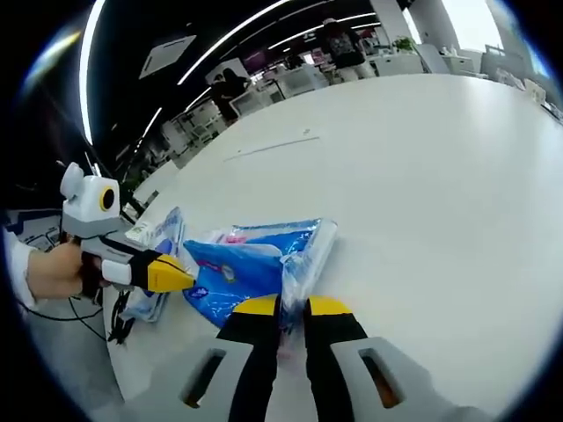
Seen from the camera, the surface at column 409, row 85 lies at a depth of 370 millimeters.
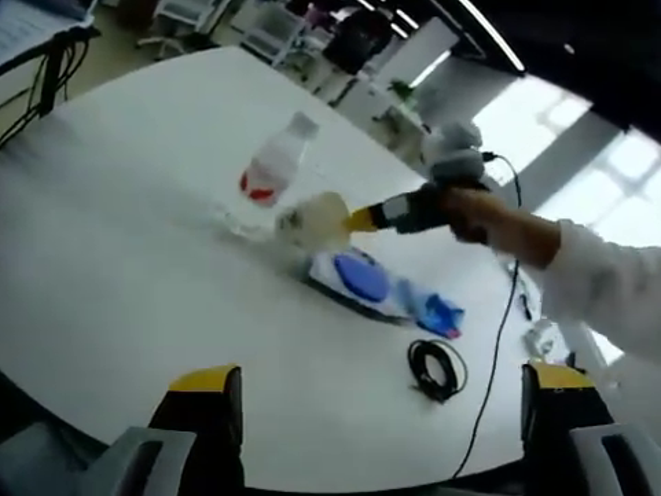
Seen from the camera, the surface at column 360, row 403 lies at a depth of 309 millimeters.
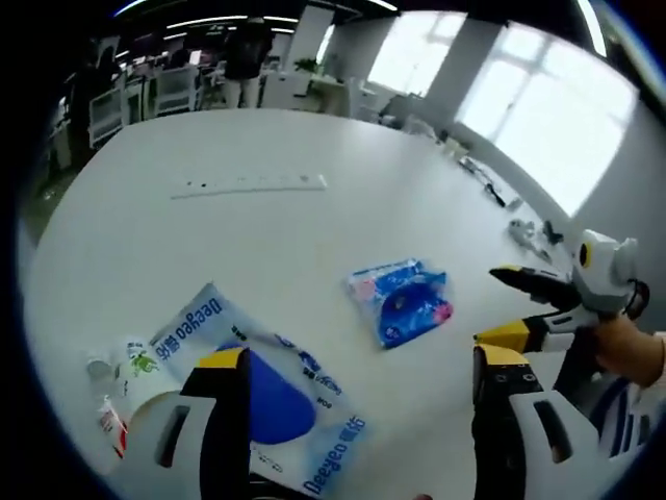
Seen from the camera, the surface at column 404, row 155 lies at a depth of 722 millimeters.
